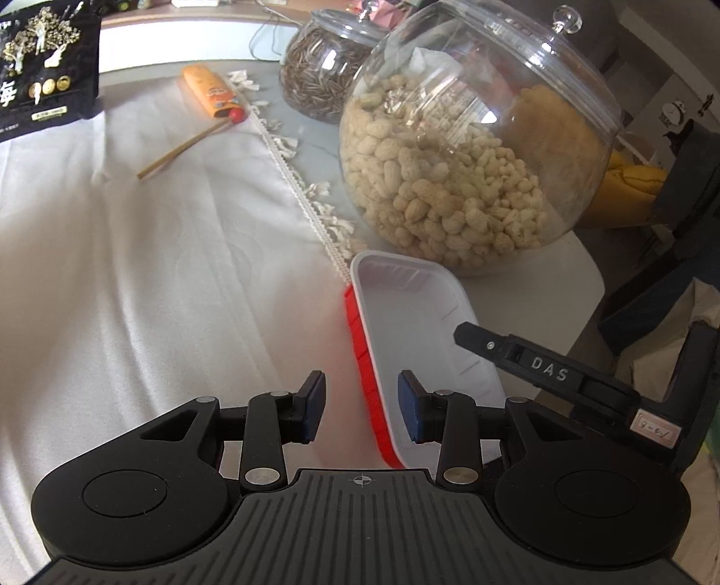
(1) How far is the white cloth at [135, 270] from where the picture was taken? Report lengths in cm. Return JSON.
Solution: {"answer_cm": 21.0}
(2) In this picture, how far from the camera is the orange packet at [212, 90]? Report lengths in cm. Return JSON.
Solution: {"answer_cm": 33.6}
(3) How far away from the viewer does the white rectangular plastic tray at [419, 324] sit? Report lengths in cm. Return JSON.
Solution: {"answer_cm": 29.5}
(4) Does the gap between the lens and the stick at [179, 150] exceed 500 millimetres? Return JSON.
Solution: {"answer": false}
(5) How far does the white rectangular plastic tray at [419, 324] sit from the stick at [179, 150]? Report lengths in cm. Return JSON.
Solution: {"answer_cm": 29.0}
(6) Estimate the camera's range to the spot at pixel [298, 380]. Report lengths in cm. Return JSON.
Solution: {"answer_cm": 22.4}
